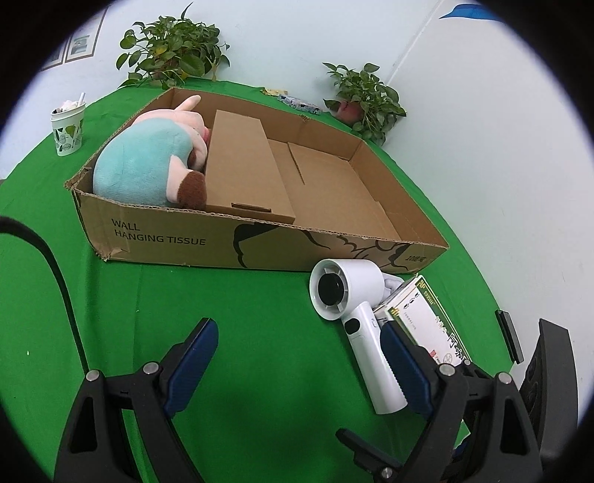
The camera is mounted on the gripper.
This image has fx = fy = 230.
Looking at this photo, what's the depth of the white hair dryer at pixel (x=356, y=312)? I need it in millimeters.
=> ~193 millimeters
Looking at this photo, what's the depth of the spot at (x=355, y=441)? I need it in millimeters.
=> ~109 millimeters
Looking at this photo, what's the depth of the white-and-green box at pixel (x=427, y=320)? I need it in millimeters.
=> ~186 millimeters
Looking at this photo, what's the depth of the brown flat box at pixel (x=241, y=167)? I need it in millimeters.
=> ~203 millimeters
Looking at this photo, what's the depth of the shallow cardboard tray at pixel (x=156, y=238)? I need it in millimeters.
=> ~148 millimeters
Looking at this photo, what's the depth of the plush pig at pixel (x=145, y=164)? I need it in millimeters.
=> ~124 millimeters
